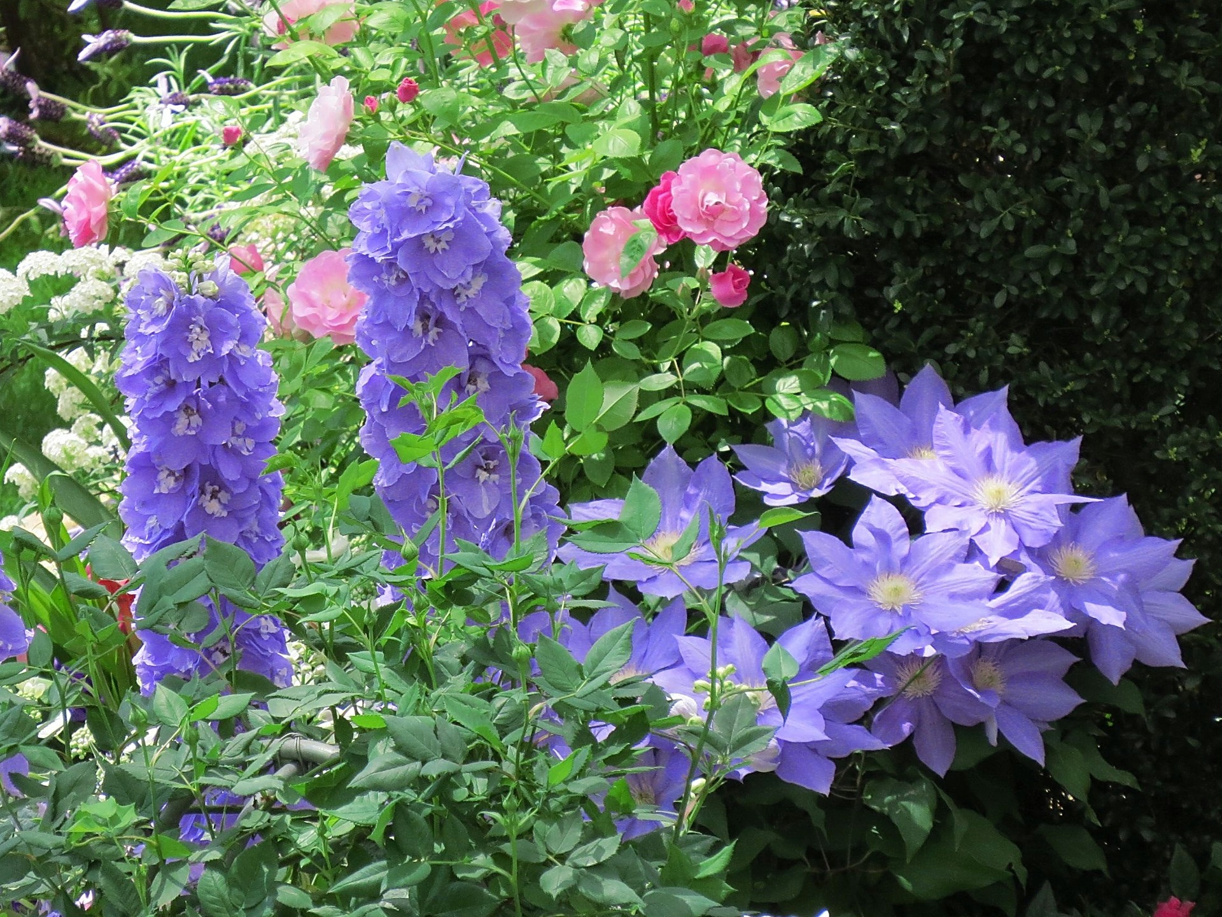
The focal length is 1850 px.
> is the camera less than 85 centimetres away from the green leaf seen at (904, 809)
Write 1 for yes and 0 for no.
0
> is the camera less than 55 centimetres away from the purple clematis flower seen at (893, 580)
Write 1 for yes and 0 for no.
0
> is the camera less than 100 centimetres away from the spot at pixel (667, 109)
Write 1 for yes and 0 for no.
0
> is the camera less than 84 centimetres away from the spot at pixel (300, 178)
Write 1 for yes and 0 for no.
0
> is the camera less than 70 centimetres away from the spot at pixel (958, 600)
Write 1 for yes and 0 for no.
0
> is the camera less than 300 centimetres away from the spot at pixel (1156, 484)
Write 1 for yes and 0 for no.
1
